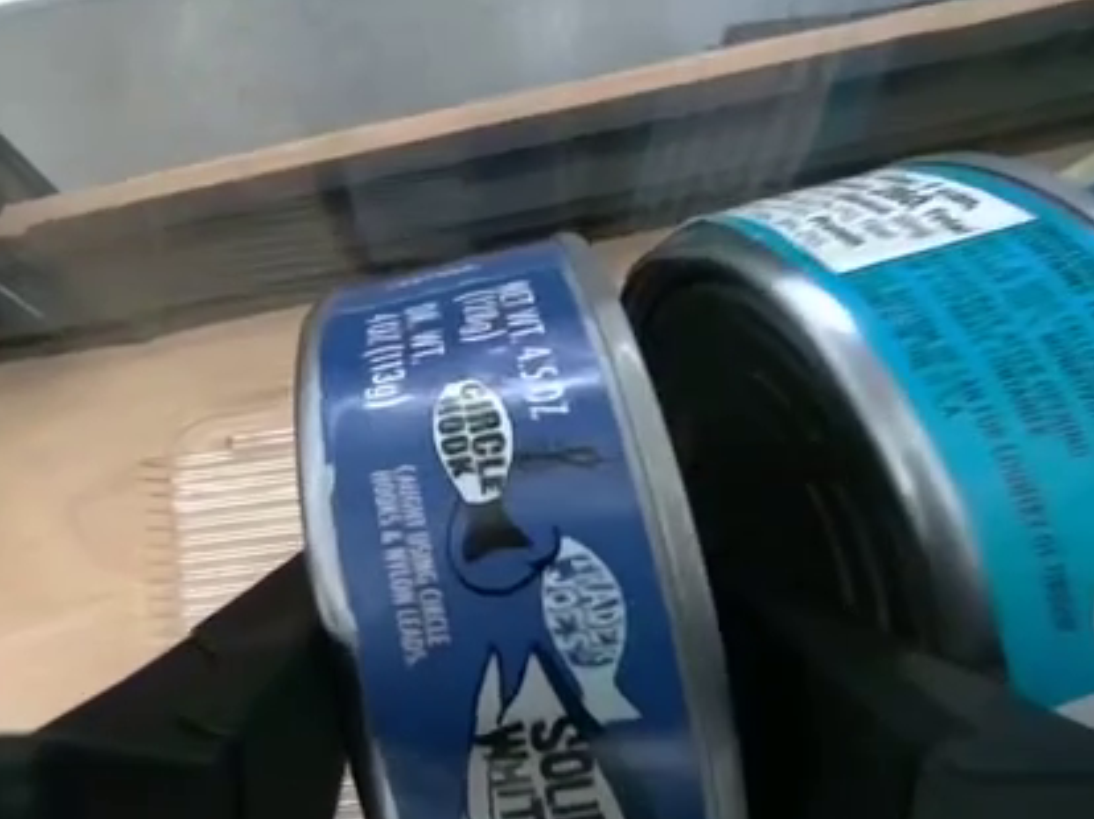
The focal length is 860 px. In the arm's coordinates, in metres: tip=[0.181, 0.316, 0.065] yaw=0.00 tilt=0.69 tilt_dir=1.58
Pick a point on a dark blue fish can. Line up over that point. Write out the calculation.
Dark blue fish can: at (503, 598)
Going straight down, the gripper lands at: (509, 568)
Offset right in the picture: about -0.003 m
Offset up in the picture: about -0.009 m
Picture right, in the arm's axes = (cos(yaw), sin(yaw)) = (cos(0.00), sin(0.00)) = (1.000, 0.000)
Picture up, in the arm's axes = (-sin(yaw), cos(yaw)) = (0.000, 1.000)
Move = offset right * picture right + offset up * picture up = -0.003 * (1.000, 0.000) + (-0.009) * (0.000, 1.000) = (-0.003, -0.009) m
Goal = tip + move = (0.181, 0.316) + (-0.003, -0.009) = (0.178, 0.307) m
Length of the move = sqrt((-0.003)^2 + (-0.009)^2) = 0.009 m
Lined up to begin with (within 0.02 m)? 0.009 < 0.02, so yes
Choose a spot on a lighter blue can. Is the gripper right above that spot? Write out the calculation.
Lighter blue can: at (952, 437)
Going straight down, the gripper lands at: (509, 568)
Offset right in the picture: about 0.038 m
Offset up in the picture: about 0.005 m
Picture right, in the arm's axes = (cos(yaw), sin(yaw)) = (cos(0.00), sin(0.00)) = (1.000, 0.000)
Picture up, in the arm's axes = (-sin(yaw), cos(yaw)) = (0.000, 1.000)
Move = offset right * picture right + offset up * picture up = 0.038 * (1.000, 0.000) + 0.005 * (0.000, 1.000) = (0.038, 0.005) m
Goal = tip + move = (0.181, 0.316) + (0.038, 0.005) = (0.219, 0.321) m
Length of the move = sqrt(0.038^2 + 0.005^2) = 0.038 m
Lined up (within 0.02 m)? 0.038 >= 0.02, so no
